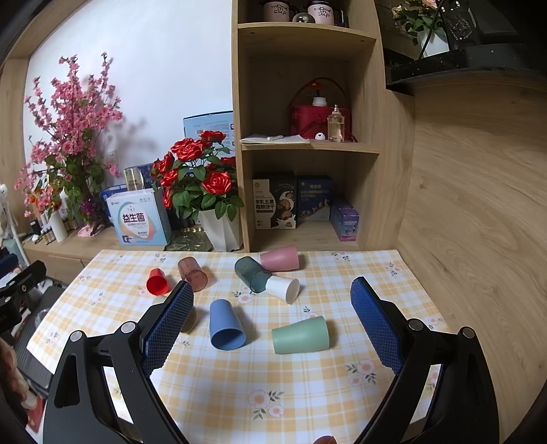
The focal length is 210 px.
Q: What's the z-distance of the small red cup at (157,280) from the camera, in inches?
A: 21.6 inches
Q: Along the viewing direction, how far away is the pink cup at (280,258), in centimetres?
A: 60.0 centimetres
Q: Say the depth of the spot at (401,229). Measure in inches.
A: 26.0 inches
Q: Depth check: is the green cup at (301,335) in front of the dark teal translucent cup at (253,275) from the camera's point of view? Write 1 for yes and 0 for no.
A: 1
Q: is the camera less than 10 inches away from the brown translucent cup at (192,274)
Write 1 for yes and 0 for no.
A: 0
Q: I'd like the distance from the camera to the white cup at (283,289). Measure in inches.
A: 19.2 inches
